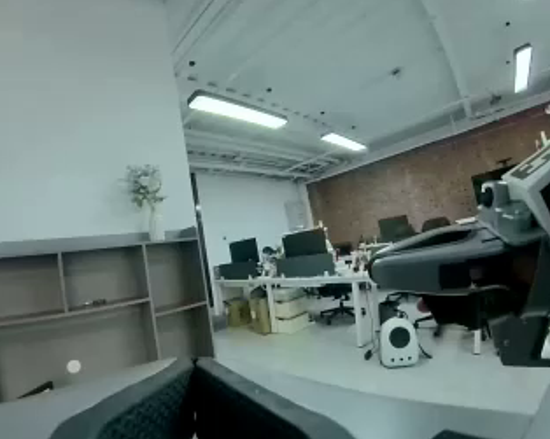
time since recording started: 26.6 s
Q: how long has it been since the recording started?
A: it's been 26.6 seconds since the recording started.
Q: Estimate the true distance between the small potted plant @ [146, 191] and the spot at [244, 263]. (Unit: metres)
A: 3.81 meters.
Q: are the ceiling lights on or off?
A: switched on
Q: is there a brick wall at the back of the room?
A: yes, there's a brown brick wall at the back.
Q: Are the camera and the small potted plant @ [146, 191] separated by more than 0.5 meters? (Y/N)
A: Y.
Q: Distance from camera to the spot at [169, 219]: does it exceed 2.3 meters? (Y/N)
A: N.
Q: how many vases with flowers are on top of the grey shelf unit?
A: just one
Q: Which is closer: the spot at [2, 95], the spot at [351, 130]?
A: The spot at [2, 95].
